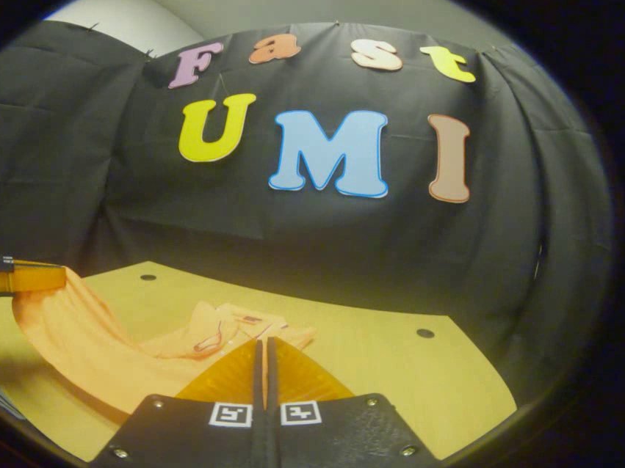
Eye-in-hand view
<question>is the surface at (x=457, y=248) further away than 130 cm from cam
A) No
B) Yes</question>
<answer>A</answer>
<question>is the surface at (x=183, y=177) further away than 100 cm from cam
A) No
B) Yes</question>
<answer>A</answer>
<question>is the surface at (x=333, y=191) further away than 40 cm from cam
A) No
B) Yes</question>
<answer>B</answer>
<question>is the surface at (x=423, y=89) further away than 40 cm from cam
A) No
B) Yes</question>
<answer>B</answer>
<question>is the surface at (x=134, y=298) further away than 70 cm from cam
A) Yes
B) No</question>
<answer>B</answer>
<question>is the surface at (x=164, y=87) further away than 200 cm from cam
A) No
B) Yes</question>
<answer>A</answer>
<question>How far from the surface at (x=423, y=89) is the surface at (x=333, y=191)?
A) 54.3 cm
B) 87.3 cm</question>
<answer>A</answer>
